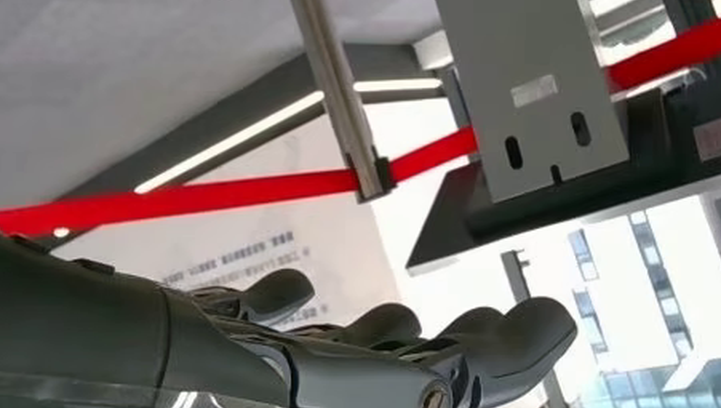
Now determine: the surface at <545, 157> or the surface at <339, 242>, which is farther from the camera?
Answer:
The surface at <339, 242>
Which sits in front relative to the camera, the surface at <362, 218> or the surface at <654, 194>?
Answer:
The surface at <654, 194>
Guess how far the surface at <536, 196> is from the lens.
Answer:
0.961m
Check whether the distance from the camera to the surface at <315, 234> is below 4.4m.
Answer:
Yes
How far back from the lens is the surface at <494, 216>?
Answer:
0.992m
